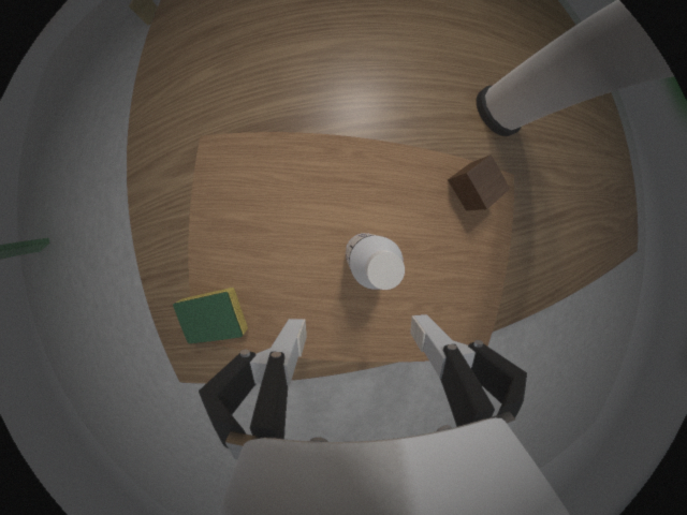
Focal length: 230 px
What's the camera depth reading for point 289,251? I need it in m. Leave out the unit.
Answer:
0.295
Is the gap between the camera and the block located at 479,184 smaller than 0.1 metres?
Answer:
Nope.
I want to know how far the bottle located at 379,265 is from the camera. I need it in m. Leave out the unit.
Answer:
0.180
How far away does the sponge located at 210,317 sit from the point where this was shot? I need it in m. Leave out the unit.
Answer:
0.274
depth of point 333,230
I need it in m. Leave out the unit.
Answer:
0.294
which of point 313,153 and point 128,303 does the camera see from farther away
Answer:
point 128,303
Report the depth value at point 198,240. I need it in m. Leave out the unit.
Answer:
0.286
